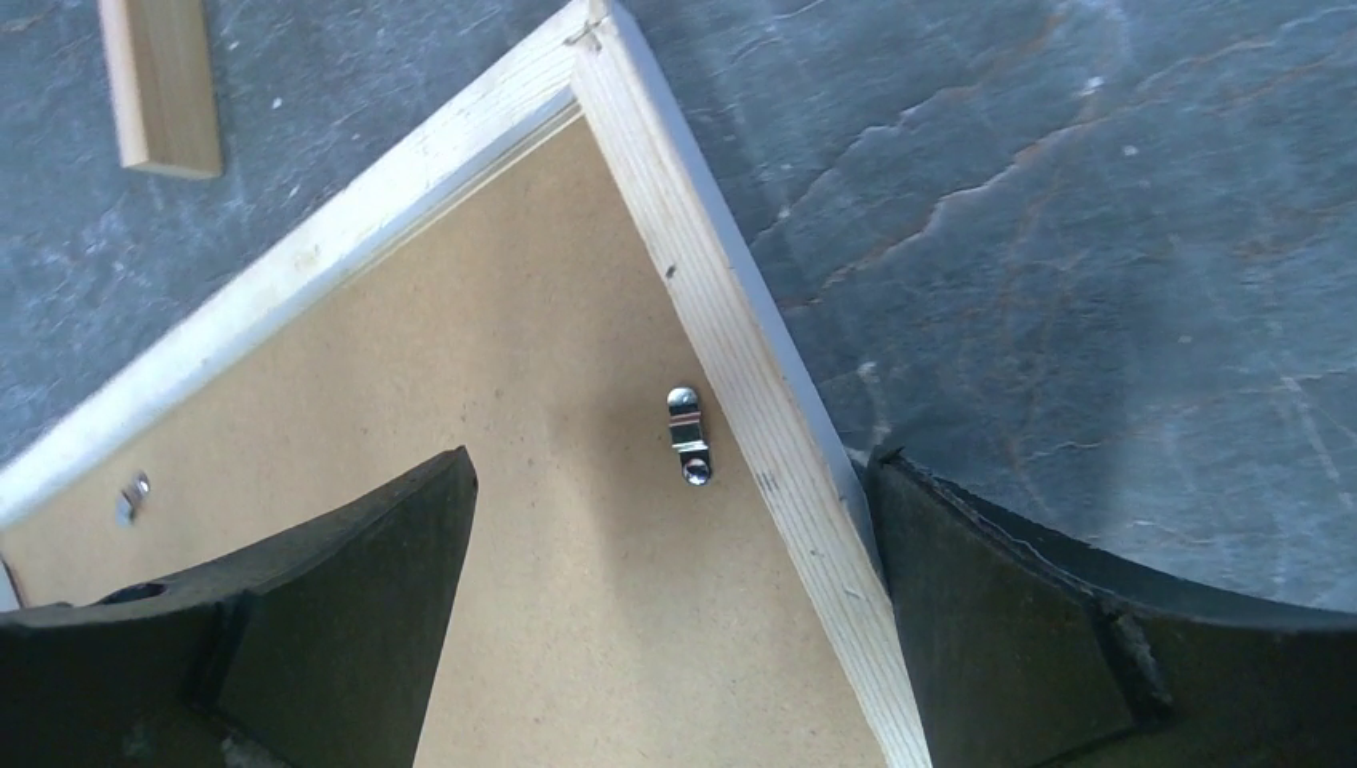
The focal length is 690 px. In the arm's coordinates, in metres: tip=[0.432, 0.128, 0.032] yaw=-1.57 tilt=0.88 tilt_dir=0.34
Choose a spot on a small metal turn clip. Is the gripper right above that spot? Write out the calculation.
Small metal turn clip: pixel (685, 408)
Spot straight below the gripper: (689, 454)
Offset right in the image ≈ -0.001 m
Offset up in the image ≈ 0.011 m
Image right, in the arm's axes = (cos(yaw), sin(yaw)) = (cos(-1.57), sin(-1.57)) = (0.001, -1.000)
Image up, in the arm's axes = (-sin(yaw), cos(yaw)) = (1.000, 0.001)
Move = offset right · image right + offset up · image up = -0.001 · (0.001, -1.000) + 0.011 · (1.000, 0.001) = (0.011, 0.001) m
Goal = tip + move = (0.432, 0.128) + (0.011, 0.001) = (0.443, 0.129) m
Distance to move = √(0.011² + 0.001²) = 0.011 m
Lined up (within 0.02 m)? 0.011 < 0.02, so yes
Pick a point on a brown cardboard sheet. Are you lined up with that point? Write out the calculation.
Brown cardboard sheet: pixel (637, 655)
Spot straight below the gripper: (689, 454)
Offset right in the image ≈ -0.016 m
Offset up in the image ≈ -0.053 m
Image right, in the arm's axes = (cos(yaw), sin(yaw)) = (cos(-1.57), sin(-1.57)) = (0.001, -1.000)
Image up, in the arm's axes = (-sin(yaw), cos(yaw)) = (1.000, 0.001)
Move = offset right · image right + offset up · image up = -0.016 · (0.001, -1.000) + (-0.053) · (1.000, 0.001) = (-0.053, 0.016) m
Goal = tip + move = (0.432, 0.128) + (-0.053, 0.016) = (0.379, 0.144) m
Distance to move = √((-0.053)² + 0.016²) = 0.055 m
Lined up (within 0.02 m)? 0.055 ≥ 0.02, so no
